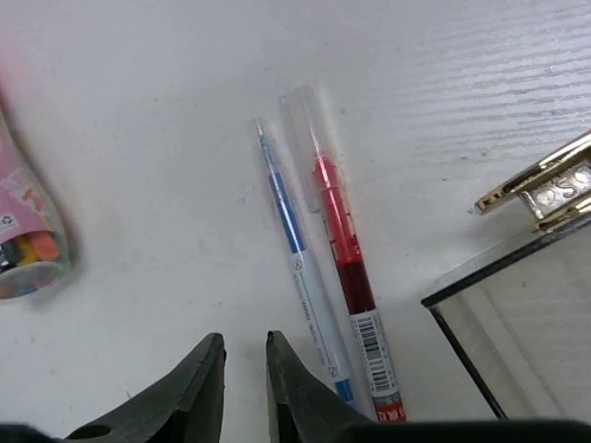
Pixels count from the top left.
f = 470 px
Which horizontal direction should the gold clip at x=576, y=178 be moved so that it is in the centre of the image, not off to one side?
left
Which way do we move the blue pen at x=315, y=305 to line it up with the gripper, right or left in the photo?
left
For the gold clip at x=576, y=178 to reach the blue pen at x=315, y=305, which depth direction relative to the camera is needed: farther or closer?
farther
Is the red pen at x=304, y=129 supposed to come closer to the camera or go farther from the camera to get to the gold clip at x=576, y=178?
closer
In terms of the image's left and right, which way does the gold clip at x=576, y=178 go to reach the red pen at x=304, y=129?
left
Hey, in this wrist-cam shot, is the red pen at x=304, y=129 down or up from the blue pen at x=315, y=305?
up
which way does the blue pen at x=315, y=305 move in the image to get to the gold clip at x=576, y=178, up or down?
up
